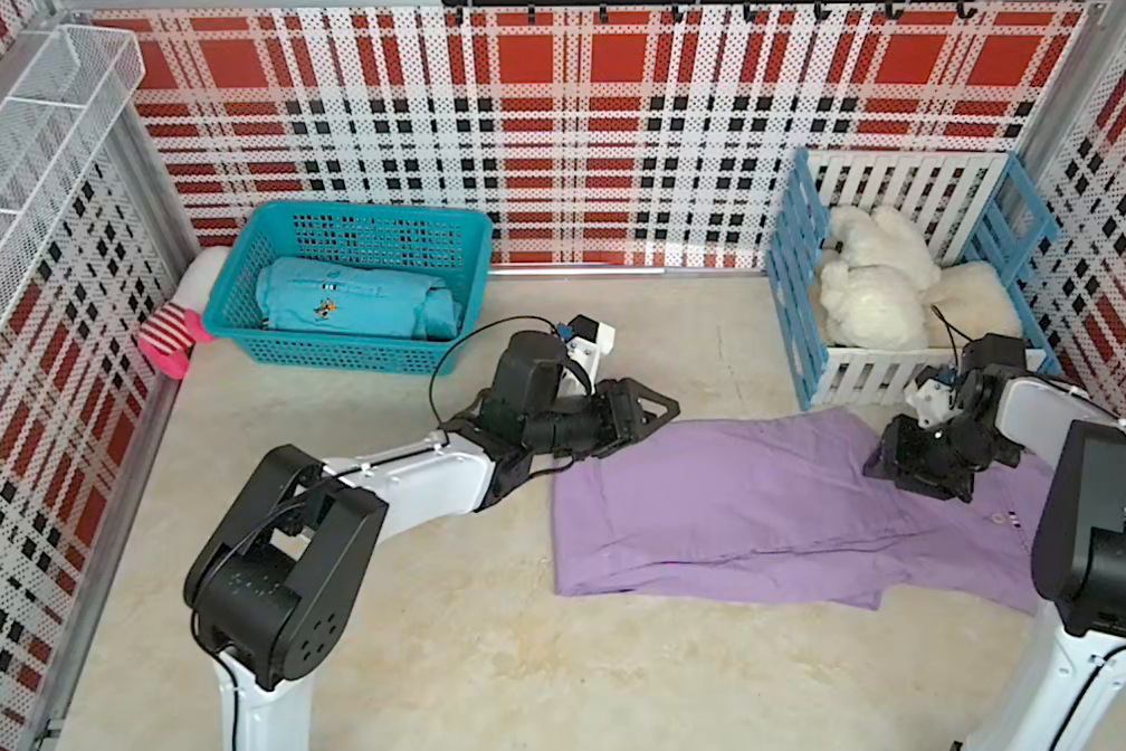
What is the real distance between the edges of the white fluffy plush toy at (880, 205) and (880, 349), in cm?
24.2
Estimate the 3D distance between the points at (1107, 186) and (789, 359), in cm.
42.3
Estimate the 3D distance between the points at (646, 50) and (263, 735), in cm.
84.0
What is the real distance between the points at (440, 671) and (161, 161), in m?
0.78
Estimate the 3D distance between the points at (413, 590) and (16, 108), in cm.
64.0
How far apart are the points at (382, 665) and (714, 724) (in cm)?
35.3
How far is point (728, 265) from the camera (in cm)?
127.4
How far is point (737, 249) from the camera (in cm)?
126.9
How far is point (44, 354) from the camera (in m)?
0.92
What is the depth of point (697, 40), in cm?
99.7
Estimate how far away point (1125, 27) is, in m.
0.93
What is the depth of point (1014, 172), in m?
1.10
